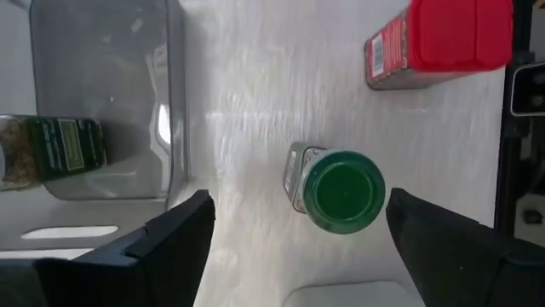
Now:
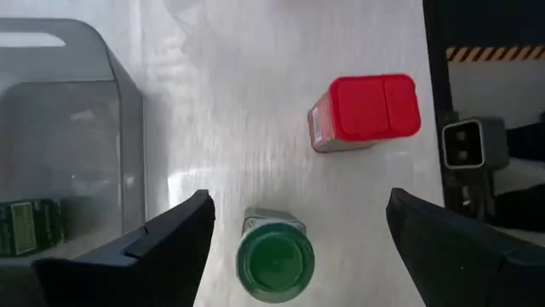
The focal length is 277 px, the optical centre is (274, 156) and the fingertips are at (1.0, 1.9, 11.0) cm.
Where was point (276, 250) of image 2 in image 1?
[345, 180]
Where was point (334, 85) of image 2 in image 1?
[415, 3]
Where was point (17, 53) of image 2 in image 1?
out of view
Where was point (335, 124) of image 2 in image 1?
[413, 49]
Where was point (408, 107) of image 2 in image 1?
[501, 33]
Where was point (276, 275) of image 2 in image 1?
[345, 206]
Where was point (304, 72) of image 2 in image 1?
out of view
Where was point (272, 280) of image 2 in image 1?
[341, 210]
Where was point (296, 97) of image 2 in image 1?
[351, 28]
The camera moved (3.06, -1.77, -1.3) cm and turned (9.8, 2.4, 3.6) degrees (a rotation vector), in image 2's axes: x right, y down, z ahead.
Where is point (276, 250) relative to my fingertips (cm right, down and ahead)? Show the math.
Same point in image 1: (345, 180)
Lens distortion: small
Corrected for the turn = (345, 180) rotated by (-9.8, -2.4, -3.6) degrees = (337, 224)
Parallax in x = 337 - 276 = 61 px
Pixels from centre = 337 - 274 = 63 px
Depth = (focal length × move right - pixels from centre × move ahead) / parallax = (277 × 3.06 - 63 × (-1.3)) / 61 = (847.62 - (-81.9)) / 61 = 929.52 / 61 = 15.2 cm
Right of the camera = (x - centre x) × depth / focal length = (276 - 274) × 15.2 / 277 = 0.1 cm
Down from the camera = (y - centre y) × depth / focal length = (250 - 156) × 15.2 / 277 = 5.2 cm
Offset = (right, down, depth) - fingertips = (0.1, 5.2, 15.2) - (1.0, 1.9, 11.0) = (-0.9, 3.3, 4.2) cm
If I closed now, would that point be between the fingertips? no
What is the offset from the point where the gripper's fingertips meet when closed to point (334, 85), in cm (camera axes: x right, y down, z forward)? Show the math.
Same point in image 1: (415, 3)
Lens distortion: small
Corrected for the turn = (415, 3) rotated by (-9.8, -2.4, -3.6) degrees = (383, 55)
Parallax in x = 383 - 334 = 49 px
Pixels from centre = 383 - 274 = 109 px
Depth = (focal length × move right - pixels from centre × move ahead) / parallax = (277 × 3.06 - 109 × (-1.3)) / 49 = (847.62 - (-141.7)) / 49 = 989.32 / 49 = 20.2 cm
Right of the camera = (x - centre x) × depth / focal length = (334 - 274) × 20.2 / 277 = 4.4 cm
Down from the camera = (y - centre y) × depth / focal length = (85 - 156) × 20.2 / 277 = -5.2 cm
Offset = (right, down, depth) - fingertips = (4.4, -5.2, 20.2) - (1.0, 1.9, 11.0) = (3.4, -7.1, 9.2) cm
If I closed now, would that point be between the fingertips? no
